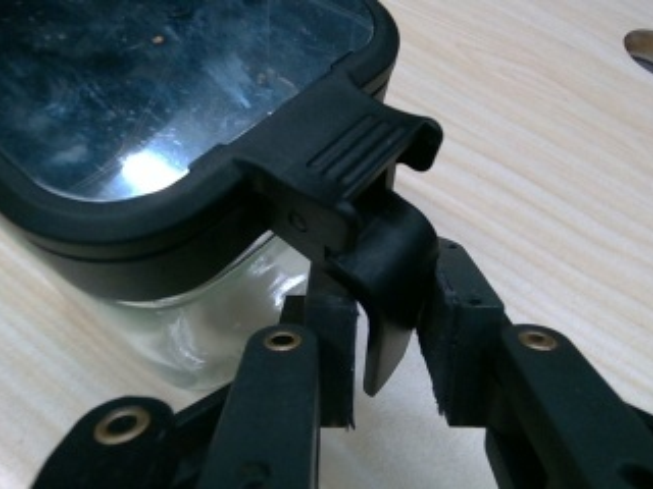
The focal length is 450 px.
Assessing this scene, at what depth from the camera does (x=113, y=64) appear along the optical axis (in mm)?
76

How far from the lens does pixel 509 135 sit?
198 millimetres

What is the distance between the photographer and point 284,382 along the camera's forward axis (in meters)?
0.061

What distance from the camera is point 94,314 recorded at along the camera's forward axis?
0.454ft

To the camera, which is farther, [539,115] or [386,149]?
[539,115]

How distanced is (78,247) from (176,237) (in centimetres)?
2.3

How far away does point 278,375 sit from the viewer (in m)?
0.063

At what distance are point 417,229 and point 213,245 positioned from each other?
0.035m

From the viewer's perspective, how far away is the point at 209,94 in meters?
0.075

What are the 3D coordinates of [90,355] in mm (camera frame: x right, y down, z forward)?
(-69, 33, 132)

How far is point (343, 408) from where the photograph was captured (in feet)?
0.252

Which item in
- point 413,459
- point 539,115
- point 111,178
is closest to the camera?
point 111,178

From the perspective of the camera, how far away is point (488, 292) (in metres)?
0.077

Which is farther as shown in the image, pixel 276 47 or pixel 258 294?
pixel 258 294

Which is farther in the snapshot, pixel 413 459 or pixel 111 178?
pixel 413 459

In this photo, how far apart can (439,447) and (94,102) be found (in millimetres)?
121

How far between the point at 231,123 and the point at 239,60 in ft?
0.044

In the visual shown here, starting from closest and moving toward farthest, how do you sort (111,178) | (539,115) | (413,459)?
1. (111,178)
2. (413,459)
3. (539,115)

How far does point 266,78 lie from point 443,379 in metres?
0.062

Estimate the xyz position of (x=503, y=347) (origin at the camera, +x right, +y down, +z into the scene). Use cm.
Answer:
(2.8, 1.6, 6.9)

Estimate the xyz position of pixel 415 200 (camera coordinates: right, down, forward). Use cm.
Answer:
(3.5, -1.7, 17.3)

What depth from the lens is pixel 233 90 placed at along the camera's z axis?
76 mm

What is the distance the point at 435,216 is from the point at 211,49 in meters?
0.113
